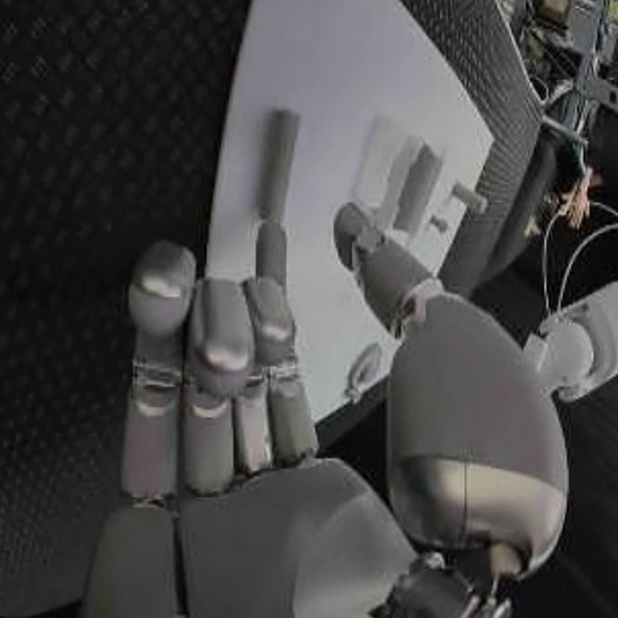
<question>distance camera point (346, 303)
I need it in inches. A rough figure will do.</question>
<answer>About 11in</answer>
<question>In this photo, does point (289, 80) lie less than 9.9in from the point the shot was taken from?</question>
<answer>Yep</answer>
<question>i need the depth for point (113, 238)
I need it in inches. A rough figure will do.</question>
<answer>About 5in</answer>
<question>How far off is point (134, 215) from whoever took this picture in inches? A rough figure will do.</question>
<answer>About 5in</answer>
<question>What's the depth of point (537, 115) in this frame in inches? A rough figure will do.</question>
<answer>About 18in</answer>
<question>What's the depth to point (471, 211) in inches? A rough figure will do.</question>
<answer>About 16in</answer>
